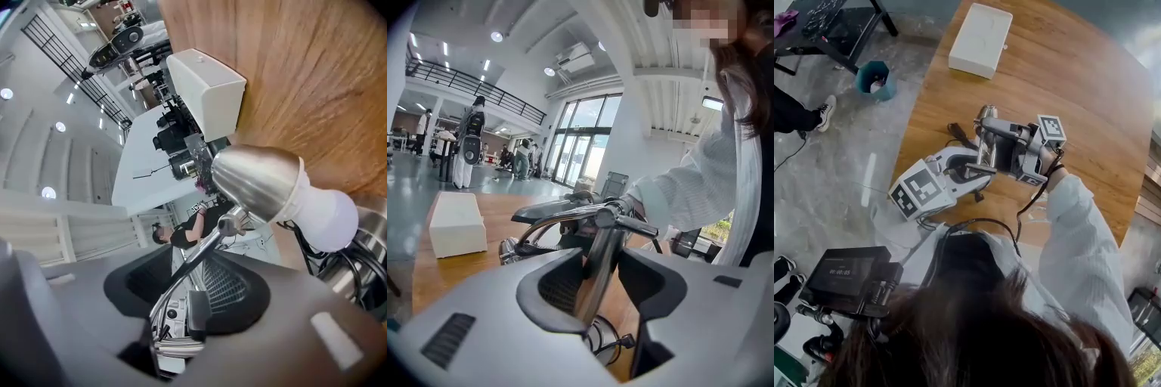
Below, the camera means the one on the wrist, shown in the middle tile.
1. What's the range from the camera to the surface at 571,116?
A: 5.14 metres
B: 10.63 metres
A
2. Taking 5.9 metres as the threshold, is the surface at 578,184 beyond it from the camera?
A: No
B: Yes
A
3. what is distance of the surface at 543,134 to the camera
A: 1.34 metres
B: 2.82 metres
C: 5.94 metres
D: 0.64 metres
C
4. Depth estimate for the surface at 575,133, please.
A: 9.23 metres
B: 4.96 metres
B
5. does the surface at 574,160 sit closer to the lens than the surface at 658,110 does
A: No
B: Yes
A
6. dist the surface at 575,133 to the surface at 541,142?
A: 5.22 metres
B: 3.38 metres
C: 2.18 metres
C
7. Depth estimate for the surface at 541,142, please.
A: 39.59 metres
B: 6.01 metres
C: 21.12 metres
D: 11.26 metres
B
